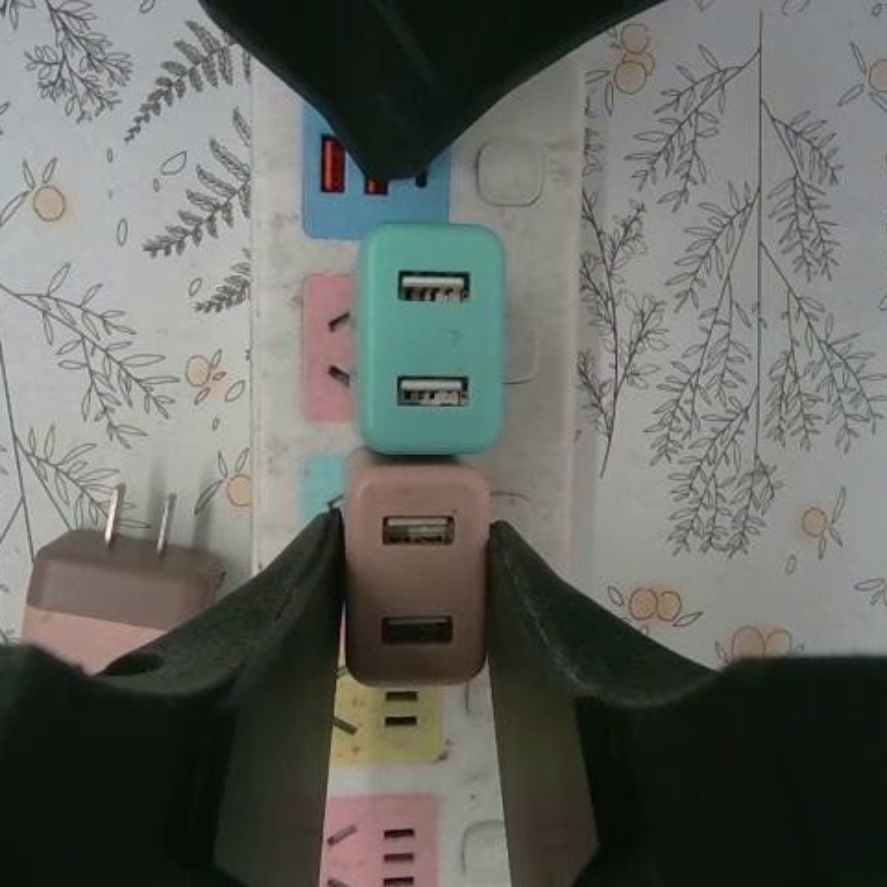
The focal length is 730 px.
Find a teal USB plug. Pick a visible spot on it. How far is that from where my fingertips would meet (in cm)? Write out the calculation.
Where the fingertips would meet: pixel (414, 534), depth ≈ 14.9 cm
Teal USB plug: pixel (429, 313), depth ≈ 12.4 cm
Forward = object depth - fingertip depth = 12.4 - 14.9 = -2.5 cm
Right of the fingertips ≈ 0.3 cm
Down from the fingertips ≈ -4.1 cm
Distance = √(forward² + right² + down²) = √((-2.5)² + 0.3² + (-4.1)²) = 4.8 cm
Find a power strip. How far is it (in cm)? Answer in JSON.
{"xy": [516, 165], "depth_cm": 17.0}
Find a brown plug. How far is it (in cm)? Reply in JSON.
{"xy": [109, 592], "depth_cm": 17.0}
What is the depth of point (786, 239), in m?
0.21
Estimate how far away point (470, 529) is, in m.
0.13
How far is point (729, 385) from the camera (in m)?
0.21
